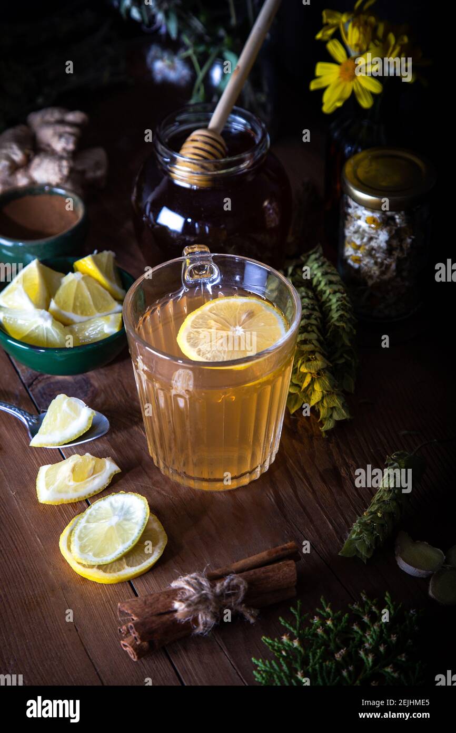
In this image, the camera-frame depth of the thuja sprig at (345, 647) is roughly 509 millimeters.
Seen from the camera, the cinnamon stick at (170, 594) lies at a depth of 520 millimeters.
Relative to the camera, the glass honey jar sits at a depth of 632 millimeters.
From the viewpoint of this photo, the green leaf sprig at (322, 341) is 602 millimeters away.
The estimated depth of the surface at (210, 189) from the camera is 630 millimeters.
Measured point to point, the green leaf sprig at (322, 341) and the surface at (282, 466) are 70 millimeters apart.
